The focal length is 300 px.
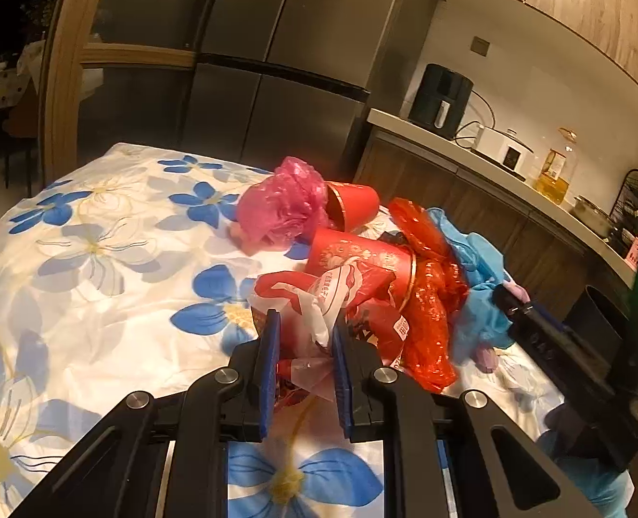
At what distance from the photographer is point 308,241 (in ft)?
1.05

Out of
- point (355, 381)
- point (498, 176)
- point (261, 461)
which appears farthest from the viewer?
point (498, 176)

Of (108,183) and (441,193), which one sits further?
(441,193)

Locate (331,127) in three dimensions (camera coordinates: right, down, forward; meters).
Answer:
(0.041, -0.402, 0.852)

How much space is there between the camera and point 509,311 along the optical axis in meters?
0.19

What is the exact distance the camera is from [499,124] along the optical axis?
1.15 m

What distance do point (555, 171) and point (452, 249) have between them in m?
1.22

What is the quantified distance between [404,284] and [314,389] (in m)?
0.13

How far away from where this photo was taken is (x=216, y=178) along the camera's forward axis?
0.39 metres

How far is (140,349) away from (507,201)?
40.63 inches

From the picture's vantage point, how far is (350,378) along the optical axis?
80 millimetres

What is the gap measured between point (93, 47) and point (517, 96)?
70.03 inches

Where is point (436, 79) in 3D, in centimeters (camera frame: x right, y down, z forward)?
(50.4, -74.3, 101.1)

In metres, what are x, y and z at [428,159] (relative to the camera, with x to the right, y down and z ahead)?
(0.365, -0.322, 0.894)

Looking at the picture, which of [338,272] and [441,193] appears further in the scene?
[441,193]

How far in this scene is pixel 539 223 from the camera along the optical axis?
0.81 metres

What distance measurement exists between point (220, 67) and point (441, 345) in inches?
45.04

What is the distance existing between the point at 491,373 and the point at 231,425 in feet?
0.88

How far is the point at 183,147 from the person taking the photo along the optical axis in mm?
1116

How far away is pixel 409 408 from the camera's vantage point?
0.07m

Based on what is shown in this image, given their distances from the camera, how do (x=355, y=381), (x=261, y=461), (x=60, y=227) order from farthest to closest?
(x=60, y=227) → (x=261, y=461) → (x=355, y=381)

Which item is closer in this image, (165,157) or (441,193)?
(165,157)

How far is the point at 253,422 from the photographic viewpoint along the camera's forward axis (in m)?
0.07
